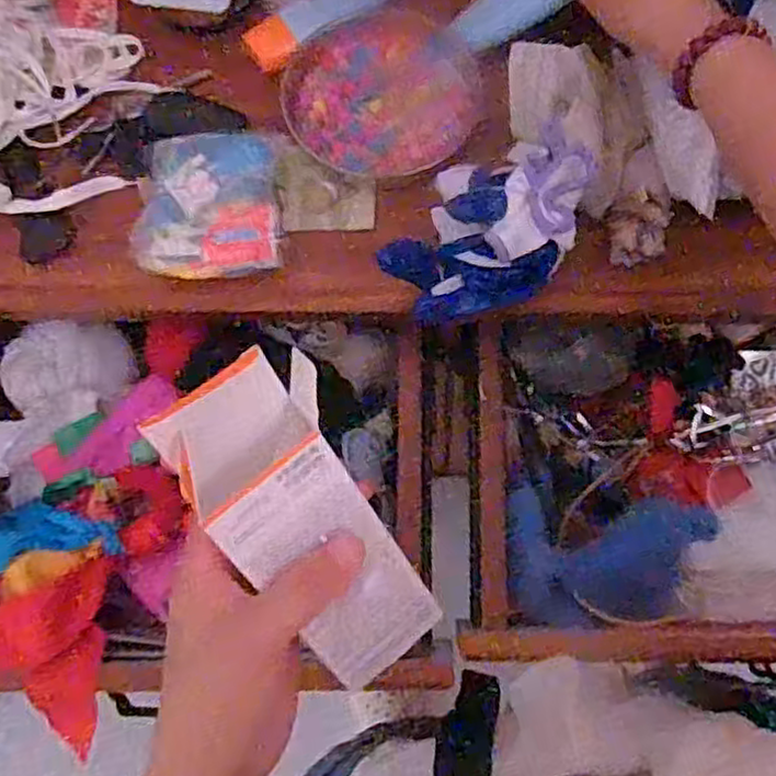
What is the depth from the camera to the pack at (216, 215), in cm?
50.0
